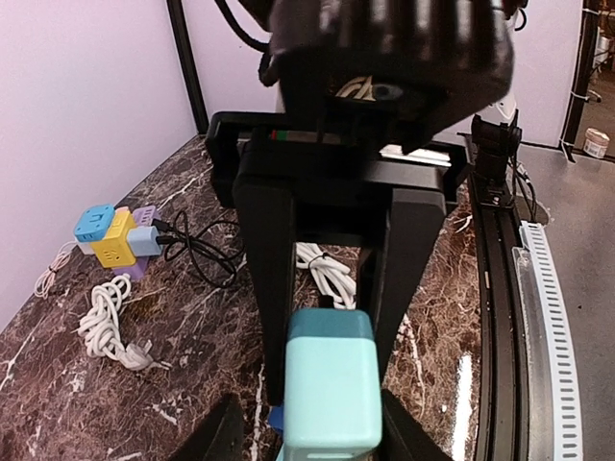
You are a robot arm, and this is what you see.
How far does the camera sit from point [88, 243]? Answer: I'd say 43.7 centimeters.
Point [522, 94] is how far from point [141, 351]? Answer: ~88.9 centimeters
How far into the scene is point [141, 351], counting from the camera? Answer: About 34.4 centimeters from the camera.
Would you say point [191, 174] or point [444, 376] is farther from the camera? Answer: Farther: point [191, 174]
